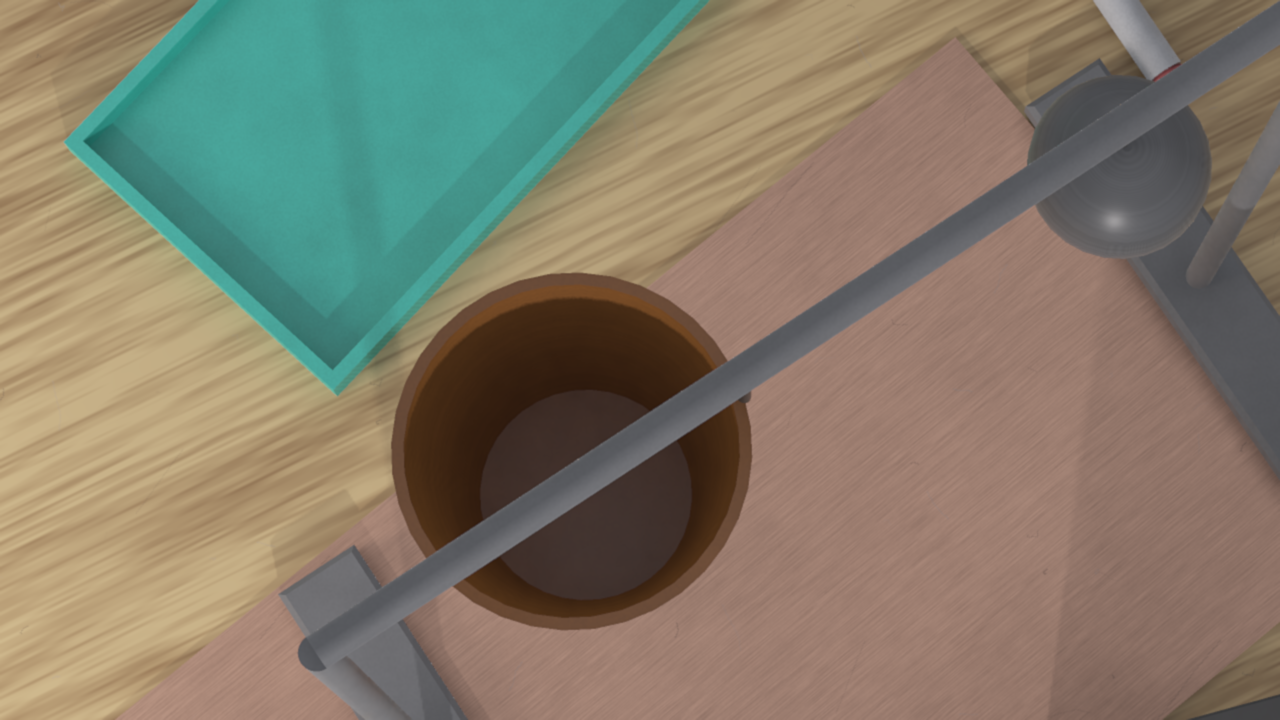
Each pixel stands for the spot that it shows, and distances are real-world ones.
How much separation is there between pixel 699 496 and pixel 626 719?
32.2 cm

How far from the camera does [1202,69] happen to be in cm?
97.1

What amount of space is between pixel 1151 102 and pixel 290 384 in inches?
19.38

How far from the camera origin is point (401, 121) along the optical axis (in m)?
1.406

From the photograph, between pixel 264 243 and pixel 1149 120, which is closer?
pixel 1149 120

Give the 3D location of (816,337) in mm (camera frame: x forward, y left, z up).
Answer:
(964, -41, 5)

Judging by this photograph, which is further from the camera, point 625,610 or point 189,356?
point 189,356

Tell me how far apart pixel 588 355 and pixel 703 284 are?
0.342 m

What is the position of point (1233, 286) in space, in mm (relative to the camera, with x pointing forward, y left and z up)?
(1378, -197, 24)

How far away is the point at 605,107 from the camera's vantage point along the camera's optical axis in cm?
140.3

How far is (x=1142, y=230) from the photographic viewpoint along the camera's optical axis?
100.8cm

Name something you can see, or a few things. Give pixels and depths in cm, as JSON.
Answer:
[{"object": "cup", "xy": [546, 411], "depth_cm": 108.2}]

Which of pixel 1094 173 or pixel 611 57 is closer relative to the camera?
pixel 1094 173

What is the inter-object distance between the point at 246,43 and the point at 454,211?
92 mm

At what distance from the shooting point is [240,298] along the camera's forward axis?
1.386 m

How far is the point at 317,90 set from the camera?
1.409 m

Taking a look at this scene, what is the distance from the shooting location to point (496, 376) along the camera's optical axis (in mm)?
1048

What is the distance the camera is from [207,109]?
4.623ft
